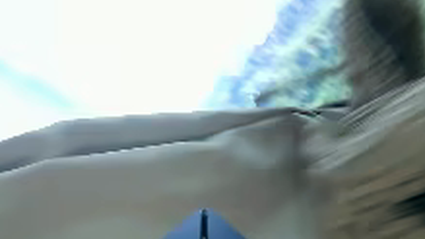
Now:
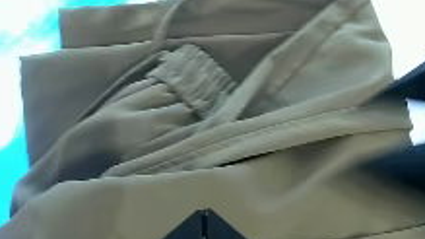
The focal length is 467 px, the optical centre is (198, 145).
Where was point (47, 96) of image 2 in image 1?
out of view
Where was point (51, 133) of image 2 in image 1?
out of view
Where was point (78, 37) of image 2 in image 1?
out of view
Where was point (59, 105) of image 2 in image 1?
out of view
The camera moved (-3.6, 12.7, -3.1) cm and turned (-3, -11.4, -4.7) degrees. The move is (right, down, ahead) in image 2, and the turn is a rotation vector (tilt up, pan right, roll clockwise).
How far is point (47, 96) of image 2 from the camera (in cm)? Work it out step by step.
Match in image 1: out of view, so can't triangulate
Depth ~ 40.5 cm
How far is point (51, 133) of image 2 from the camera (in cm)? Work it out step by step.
Match in image 1: out of view, so can't triangulate
Depth ~ 40.3 cm
